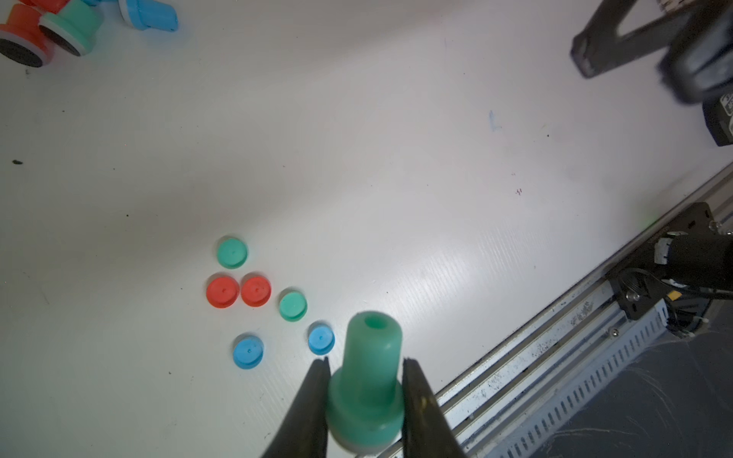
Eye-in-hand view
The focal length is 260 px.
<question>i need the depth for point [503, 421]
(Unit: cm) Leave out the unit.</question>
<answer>30.0</answer>
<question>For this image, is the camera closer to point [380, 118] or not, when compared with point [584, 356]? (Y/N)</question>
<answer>Y</answer>
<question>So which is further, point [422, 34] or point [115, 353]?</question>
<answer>point [422, 34]</answer>
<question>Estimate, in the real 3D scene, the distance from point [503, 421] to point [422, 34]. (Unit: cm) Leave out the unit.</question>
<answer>42.4</answer>
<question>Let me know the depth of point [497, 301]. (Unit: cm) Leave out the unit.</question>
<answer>30.0</answer>
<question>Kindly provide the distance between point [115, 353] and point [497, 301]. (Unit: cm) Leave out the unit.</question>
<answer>37.9</answer>
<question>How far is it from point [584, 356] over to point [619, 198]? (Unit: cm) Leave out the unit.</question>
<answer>20.0</answer>
